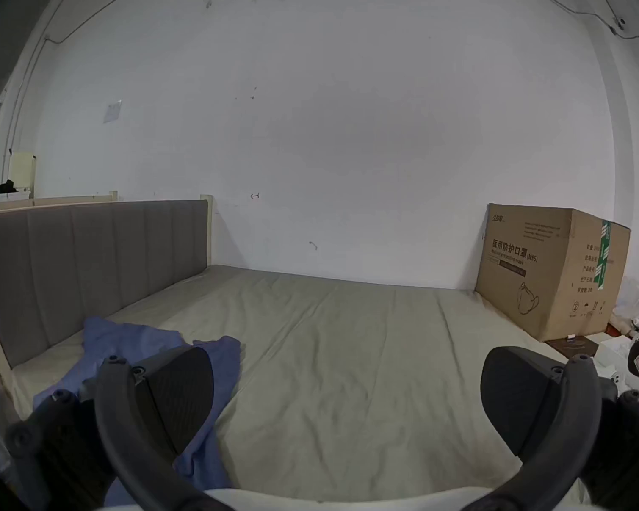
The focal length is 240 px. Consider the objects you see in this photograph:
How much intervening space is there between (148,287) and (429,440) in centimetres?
100.1

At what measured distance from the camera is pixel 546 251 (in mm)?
625

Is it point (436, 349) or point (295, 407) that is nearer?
point (295, 407)

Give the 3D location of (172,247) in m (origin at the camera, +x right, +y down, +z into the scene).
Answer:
(-0.645, -0.022, 0.939)

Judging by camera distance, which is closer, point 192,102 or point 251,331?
point 251,331

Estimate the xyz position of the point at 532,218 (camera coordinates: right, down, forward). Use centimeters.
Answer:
(87.1, -13.8, 71.7)

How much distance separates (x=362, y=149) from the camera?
3.625 feet

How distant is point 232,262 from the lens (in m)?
1.31

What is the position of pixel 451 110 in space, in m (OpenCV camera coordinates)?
(0.683, -0.764, 0.985)

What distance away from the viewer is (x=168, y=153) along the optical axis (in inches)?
48.22

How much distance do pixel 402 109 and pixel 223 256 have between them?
1.26 meters

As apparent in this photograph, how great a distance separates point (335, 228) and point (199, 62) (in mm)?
1390

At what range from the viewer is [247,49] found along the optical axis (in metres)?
1.04

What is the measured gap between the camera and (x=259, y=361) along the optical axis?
0.55 metres

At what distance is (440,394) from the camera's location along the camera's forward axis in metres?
0.44

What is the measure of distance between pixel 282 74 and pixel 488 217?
4.556 feet

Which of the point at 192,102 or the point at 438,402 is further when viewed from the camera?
the point at 192,102

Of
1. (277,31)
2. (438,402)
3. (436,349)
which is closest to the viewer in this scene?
(438,402)

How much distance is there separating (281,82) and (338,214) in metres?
0.80

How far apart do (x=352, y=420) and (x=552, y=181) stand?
1685 millimetres

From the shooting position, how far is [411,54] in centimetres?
93.3

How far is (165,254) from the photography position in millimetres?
895

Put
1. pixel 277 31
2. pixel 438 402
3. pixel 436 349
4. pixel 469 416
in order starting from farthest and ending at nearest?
1. pixel 277 31
2. pixel 436 349
3. pixel 438 402
4. pixel 469 416
